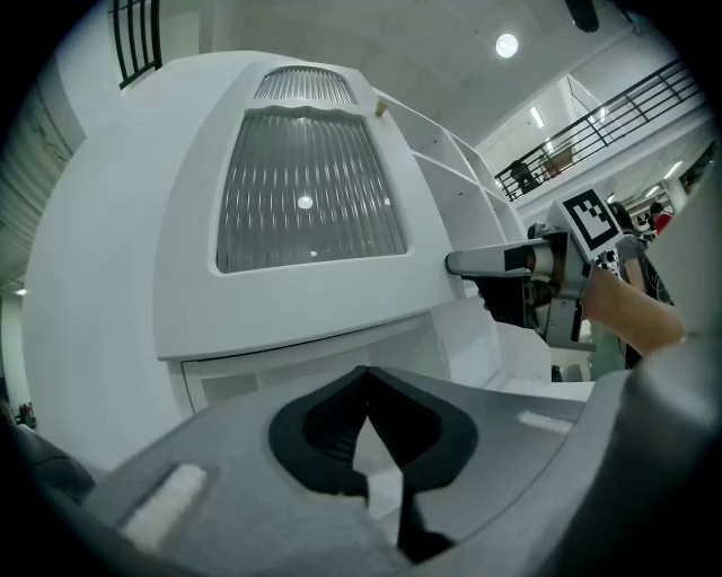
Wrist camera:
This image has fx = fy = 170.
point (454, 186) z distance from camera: 0.440 metres
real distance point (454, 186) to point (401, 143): 0.338 metres
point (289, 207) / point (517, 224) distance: 0.852 metres
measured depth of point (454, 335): 0.559 metres
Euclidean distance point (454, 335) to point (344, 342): 0.547 metres
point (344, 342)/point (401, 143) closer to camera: point (344, 342)
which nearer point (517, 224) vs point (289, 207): point (289, 207)
